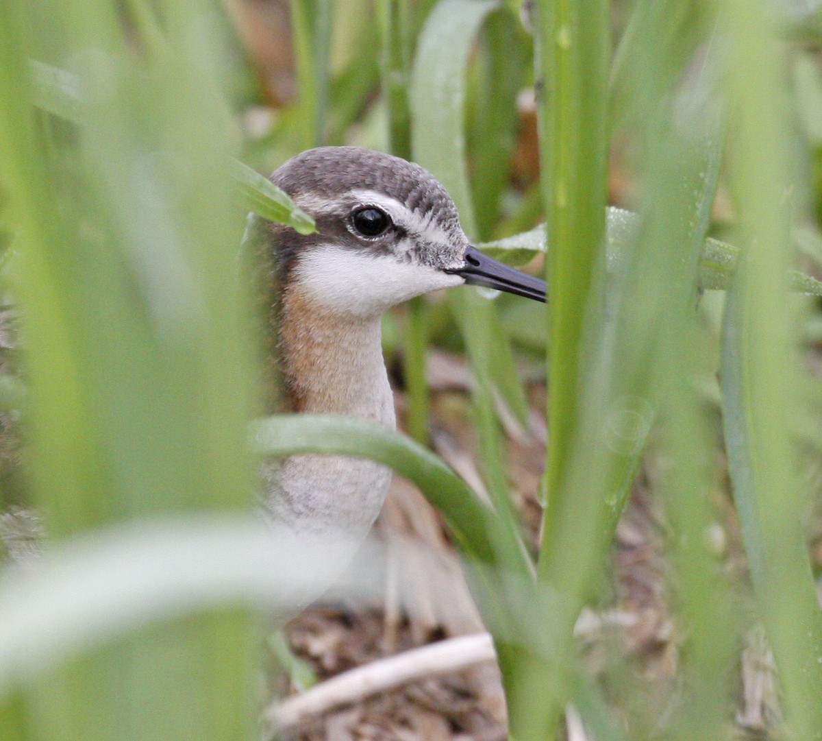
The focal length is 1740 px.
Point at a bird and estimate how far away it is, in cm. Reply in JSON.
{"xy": [348, 308], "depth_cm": 26.6}
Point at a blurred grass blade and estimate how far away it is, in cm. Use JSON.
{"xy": [249, 181], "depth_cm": 20.2}
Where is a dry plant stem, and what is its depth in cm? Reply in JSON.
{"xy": [383, 678], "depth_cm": 27.8}
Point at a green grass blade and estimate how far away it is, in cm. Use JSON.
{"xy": [409, 466], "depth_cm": 20.5}
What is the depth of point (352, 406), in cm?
26.9
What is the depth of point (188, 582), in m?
0.164
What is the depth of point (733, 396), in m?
0.212
